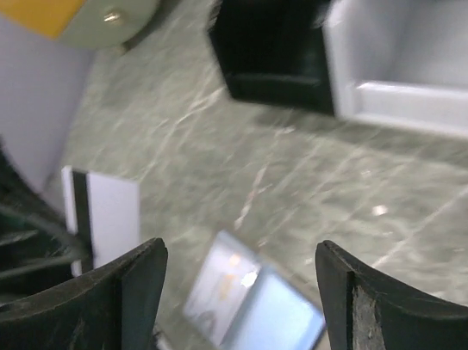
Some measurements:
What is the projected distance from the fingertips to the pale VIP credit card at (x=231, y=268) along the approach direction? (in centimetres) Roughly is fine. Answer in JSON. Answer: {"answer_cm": 7}
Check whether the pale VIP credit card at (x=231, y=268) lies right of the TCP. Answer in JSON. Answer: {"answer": false}
